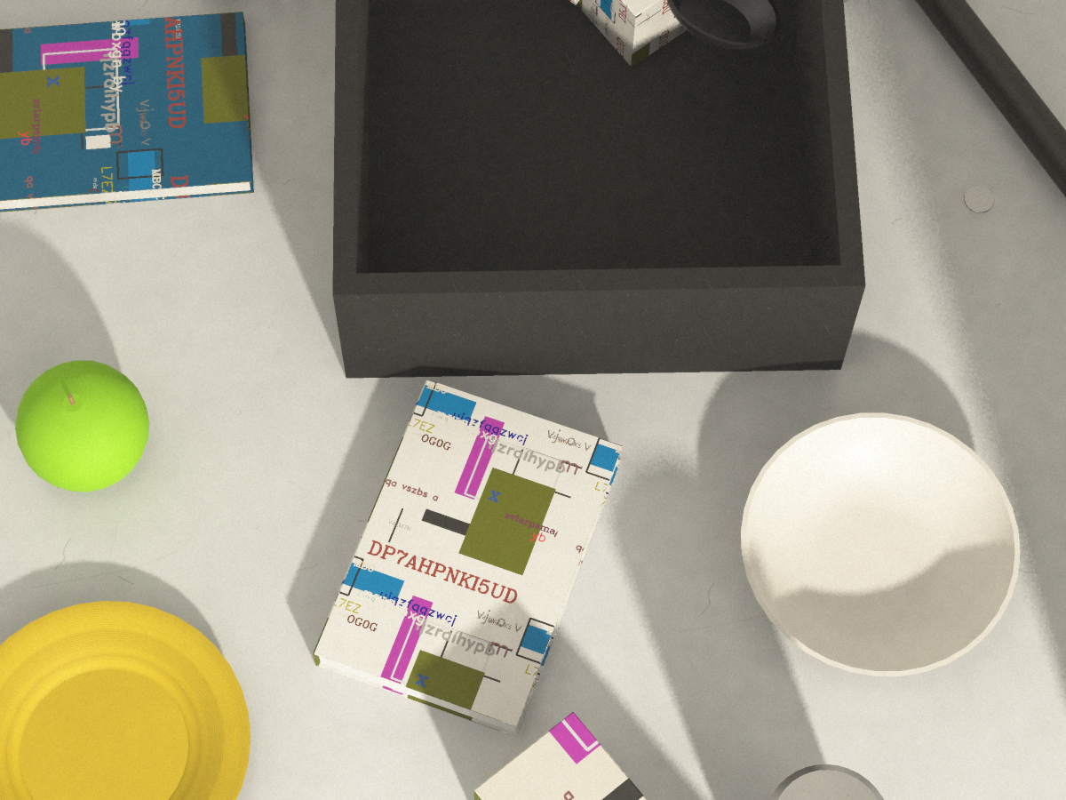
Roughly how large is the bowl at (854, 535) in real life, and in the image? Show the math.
True span ≈ 16.0 cm
Edges: (747, 500), (1014, 589)
Span in pixels = sqrt((1014 - 747)^2 + (589 - 500)^2) = 281 px
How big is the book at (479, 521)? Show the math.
True span ≈ 18.2 cm
Edges: (412, 700), (521, 412)
Span in pixels = sqrt((521 - 412)^2 + (700 - 412)^2) = 308 px
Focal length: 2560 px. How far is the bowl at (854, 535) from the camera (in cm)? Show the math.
Depth = focal length * true span / span in pixels = 2560 * 16.0 / 281 = 145.8 cm
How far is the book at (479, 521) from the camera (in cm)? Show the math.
Depth = focal length * true span / span in pixels = 2560 * 18.2 / 308 = 151.3 cm
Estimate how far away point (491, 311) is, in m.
1.462
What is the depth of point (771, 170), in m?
1.599
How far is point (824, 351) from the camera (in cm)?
152.5
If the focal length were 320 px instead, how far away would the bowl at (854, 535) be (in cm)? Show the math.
Depth = focal length * true span / span in pixels = 320 * 16.0 / 281 = 18.2 cm
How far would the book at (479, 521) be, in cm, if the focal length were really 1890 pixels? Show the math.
Depth = focal length * true span / span in pixels = 1890 * 18.2 / 308 = 111.7 cm
